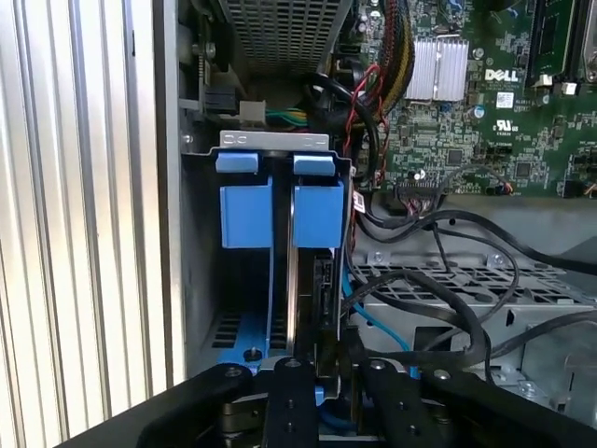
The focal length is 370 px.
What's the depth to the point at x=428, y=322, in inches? 8.9 inches
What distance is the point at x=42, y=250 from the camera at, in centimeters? 29.9 centimeters
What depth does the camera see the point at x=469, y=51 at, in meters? 0.275 meters
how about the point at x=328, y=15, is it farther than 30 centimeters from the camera no
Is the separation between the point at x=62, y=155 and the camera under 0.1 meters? no
